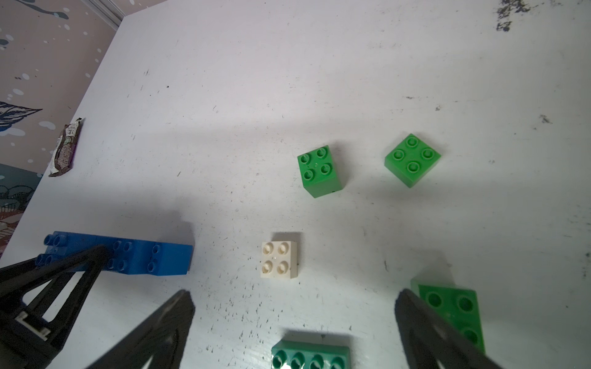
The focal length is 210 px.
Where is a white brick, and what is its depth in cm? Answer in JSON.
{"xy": [278, 259], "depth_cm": 19.8}
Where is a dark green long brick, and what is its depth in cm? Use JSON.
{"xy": [310, 354], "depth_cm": 16.8}
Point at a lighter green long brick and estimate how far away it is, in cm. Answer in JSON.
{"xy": [454, 310], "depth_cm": 12.9}
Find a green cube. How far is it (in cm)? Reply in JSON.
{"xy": [320, 170], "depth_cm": 18.9}
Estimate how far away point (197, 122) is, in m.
0.335
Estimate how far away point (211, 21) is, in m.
0.414
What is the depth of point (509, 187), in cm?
16.9
